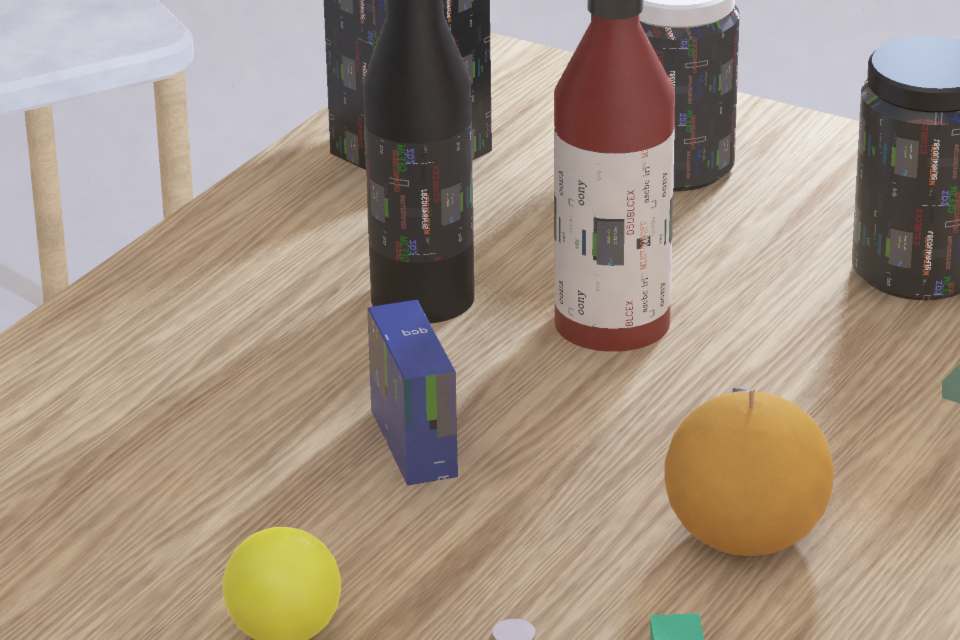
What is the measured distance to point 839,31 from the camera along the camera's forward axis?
369.0cm

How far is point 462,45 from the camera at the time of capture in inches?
72.40

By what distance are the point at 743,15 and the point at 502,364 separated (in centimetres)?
212.5

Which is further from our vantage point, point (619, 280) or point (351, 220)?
point (351, 220)

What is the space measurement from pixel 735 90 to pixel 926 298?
19.7 cm

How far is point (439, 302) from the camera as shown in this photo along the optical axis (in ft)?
5.597

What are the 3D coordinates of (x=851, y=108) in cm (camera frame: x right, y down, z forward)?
(43.3, -24.6, 350.6)

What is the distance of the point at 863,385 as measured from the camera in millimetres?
1647

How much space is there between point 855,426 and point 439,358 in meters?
0.233

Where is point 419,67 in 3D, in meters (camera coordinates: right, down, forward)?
(-0.033, -0.137, 1.638)

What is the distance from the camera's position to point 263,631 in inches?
56.04

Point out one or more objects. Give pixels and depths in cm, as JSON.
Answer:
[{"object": "box", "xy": [413, 392], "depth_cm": 153.9}, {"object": "ball", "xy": [281, 585], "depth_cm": 141.4}]

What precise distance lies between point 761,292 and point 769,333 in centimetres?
4.7

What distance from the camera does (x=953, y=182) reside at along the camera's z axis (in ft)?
5.520

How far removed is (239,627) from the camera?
1.436 metres

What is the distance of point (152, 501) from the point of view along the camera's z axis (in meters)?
1.558

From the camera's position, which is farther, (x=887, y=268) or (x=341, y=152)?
(x=341, y=152)

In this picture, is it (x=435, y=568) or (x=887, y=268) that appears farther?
(x=887, y=268)
